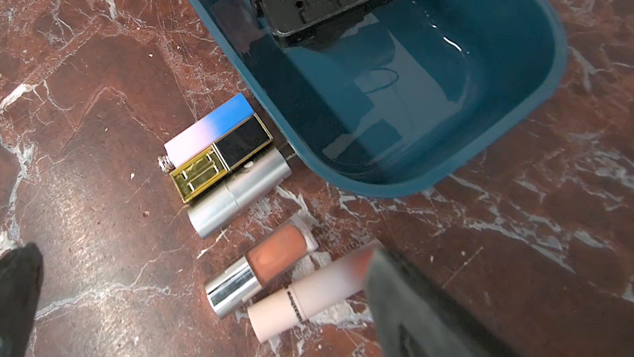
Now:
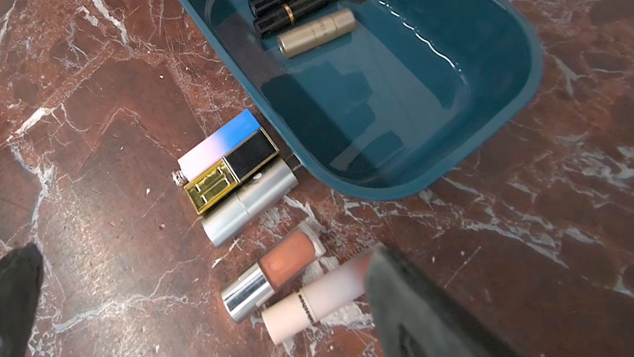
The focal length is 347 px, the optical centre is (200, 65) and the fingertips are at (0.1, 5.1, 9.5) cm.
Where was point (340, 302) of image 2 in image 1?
[331, 300]
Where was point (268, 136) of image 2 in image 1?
[261, 122]
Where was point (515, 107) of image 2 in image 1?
[534, 103]
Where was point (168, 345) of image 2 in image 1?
[147, 338]
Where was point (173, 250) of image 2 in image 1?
[156, 238]
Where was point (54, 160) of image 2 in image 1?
[35, 139]
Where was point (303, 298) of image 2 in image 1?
[292, 294]
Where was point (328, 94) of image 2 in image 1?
[326, 80]
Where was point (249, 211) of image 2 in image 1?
[238, 202]
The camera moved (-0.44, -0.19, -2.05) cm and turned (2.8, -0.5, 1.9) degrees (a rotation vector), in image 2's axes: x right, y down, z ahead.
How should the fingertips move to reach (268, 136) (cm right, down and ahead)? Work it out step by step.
Match in image 1: (261, 122)
Lens distortion: small
With the camera's turn undone = (261, 122) rotated by (-2.8, 0.5, -1.9) degrees = (267, 138)
Parallax in y = 138 - 136 = 2 px, too small to triangulate
Depth: about 26.4 cm
Right of the camera: about 5.2 cm
Down from the camera: about 5.0 cm
Offset = (right, down, depth) - fingertips = (5.2, 5.0, 26.4) - (0.1, 5.1, 9.5) = (5.1, -0.1, 16.9) cm
Between the fingers? no
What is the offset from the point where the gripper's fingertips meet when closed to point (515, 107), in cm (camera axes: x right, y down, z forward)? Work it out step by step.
Match in image 1: (534, 103)
Lens distortion: small
With the camera's turn undone = (534, 103) rotated by (-2.8, 0.5, -1.9) degrees = (543, 109)
Parallax in x = 543 - 515 = 28 px
Pixels from centre = 543 - 200 = 343 px
Depth = (focal length * move right - pixels from centre * move ahead) / parallax = (347 * (-0.44) - 343 * (-2.05)) / 28 = (-152.68 - (-703.15)) / 28 = 550.47 / 28 = 19.7 cm
Right of the camera: about 18.0 cm
Down from the camera: about 2.2 cm
Offset = (right, down, depth) - fingertips = (18.0, 2.2, 19.7) - (0.1, 5.1, 9.5) = (17.9, -2.9, 10.2) cm
Between the fingers? no
